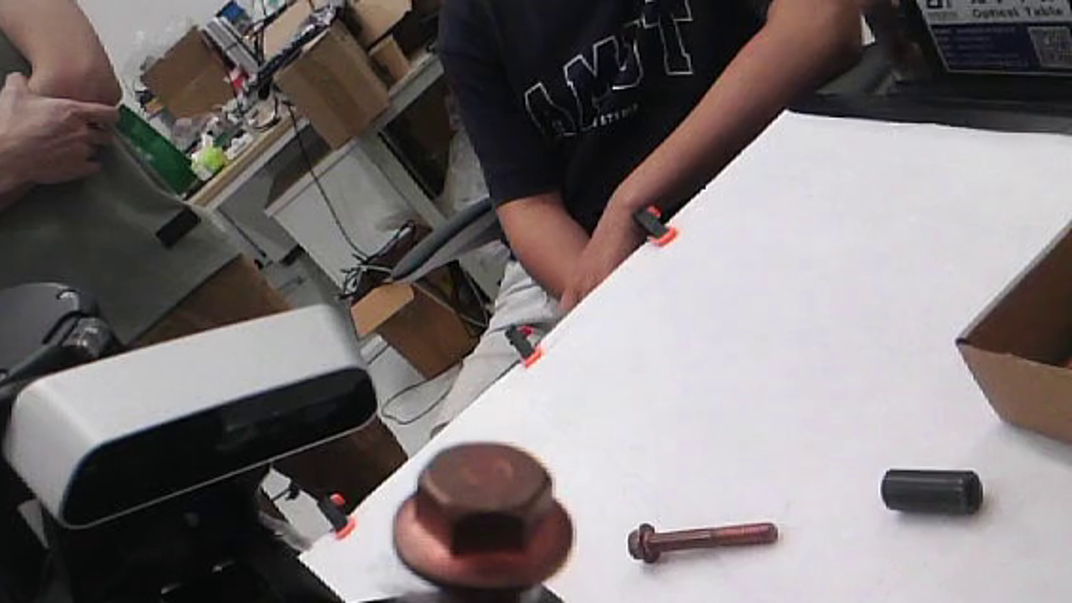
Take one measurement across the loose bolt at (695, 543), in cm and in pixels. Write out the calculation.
Physical size ≈ 6.7 cm
Opposite edges: (628, 544), (776, 542)
Size in pixels = √((776 − 628)² + (544 − 542)²) = 148 px
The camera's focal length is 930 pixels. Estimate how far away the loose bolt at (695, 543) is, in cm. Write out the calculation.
Depth = focal length × physical size ÷ size in pixels = 930 × 6.7 ÷ 148 = 42.1 cm
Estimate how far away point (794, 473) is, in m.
0.427
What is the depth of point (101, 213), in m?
0.846
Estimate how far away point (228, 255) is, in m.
0.919
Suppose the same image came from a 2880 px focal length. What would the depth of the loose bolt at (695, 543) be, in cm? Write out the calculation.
Depth = focal length × physical size ÷ size in pixels = 2880 × 6.7 ÷ 148 = 130.4 cm
